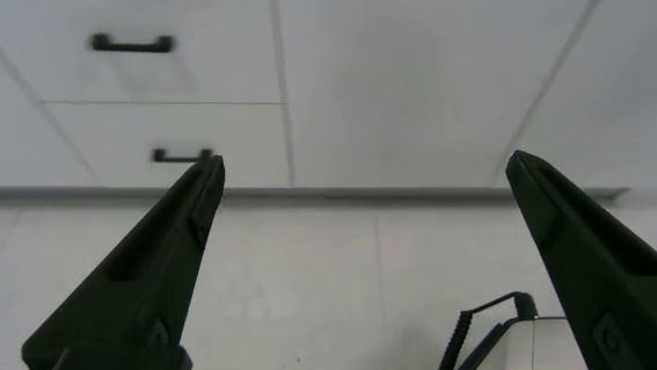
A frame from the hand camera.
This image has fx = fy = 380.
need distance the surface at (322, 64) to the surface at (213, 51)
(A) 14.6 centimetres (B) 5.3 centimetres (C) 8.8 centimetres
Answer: A
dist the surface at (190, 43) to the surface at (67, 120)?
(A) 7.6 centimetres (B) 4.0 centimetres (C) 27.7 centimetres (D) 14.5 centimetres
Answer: C
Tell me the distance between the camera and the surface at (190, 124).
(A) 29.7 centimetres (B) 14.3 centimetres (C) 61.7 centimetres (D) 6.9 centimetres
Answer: C
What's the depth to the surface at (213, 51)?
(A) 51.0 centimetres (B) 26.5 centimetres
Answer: A
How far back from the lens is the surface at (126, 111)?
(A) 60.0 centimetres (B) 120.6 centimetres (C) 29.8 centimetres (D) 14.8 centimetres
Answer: A
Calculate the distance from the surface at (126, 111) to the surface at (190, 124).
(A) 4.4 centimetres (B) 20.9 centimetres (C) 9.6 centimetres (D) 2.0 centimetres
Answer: C
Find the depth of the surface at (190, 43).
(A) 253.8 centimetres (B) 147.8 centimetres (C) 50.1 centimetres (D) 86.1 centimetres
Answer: C
